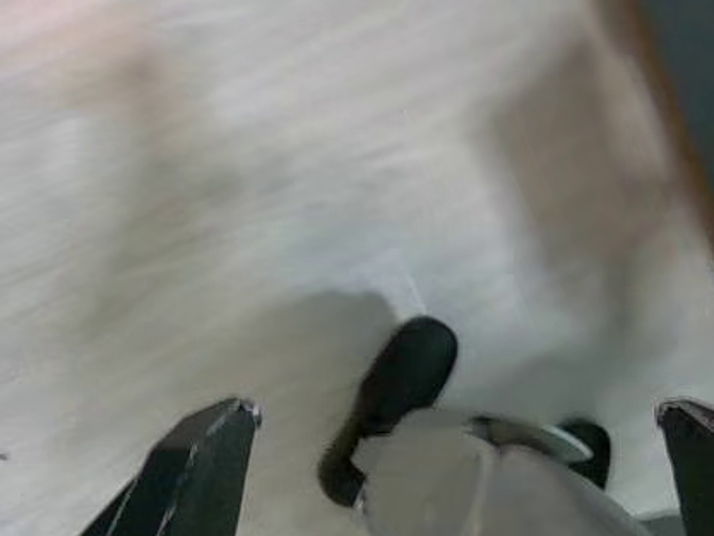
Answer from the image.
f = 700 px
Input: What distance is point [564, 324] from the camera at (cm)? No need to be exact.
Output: approximately 67 cm
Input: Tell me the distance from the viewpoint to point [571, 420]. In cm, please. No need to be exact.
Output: approximately 68 cm
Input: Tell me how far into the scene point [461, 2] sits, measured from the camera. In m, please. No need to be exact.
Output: approximately 0.65 m
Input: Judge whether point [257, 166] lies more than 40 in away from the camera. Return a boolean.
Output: false
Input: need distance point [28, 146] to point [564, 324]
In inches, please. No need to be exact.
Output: approximately 21 in
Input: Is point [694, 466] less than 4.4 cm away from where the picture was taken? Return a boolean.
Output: false
